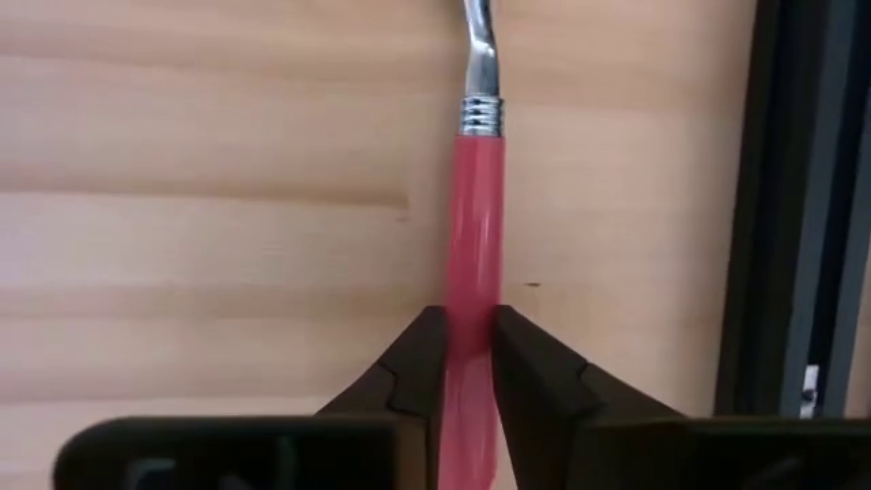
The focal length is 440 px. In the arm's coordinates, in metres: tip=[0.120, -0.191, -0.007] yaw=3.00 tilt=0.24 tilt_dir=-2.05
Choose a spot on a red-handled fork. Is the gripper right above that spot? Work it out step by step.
Red-handled fork: pixel (475, 204)
Spot straight below the gripper: (474, 323)
Gap right in the image ≈ -0.002 m
Gap up in the image ≈ 0.029 m
Image right, in the arm's axes = (cos(yaw), sin(yaw)) = (cos(3.00), sin(3.00)) = (-0.990, 0.141)
Image up, in the arm's axes = (-sin(yaw), cos(yaw)) = (-0.141, -0.990)
Move = gap right × image right + gap up × image up = -0.002 × (-0.990, 0.141) + 0.029 × (-0.141, -0.990) = (-0.002, -0.029) m
Target = tip + move = (0.120, -0.191) + (-0.002, -0.029) = (0.118, -0.220) m
Length of the move = √((-0.002)² + (-0.029)²) = 0.029 m
Lined up (within 0.02 m)? 0.029 ≥ 0.02, so no
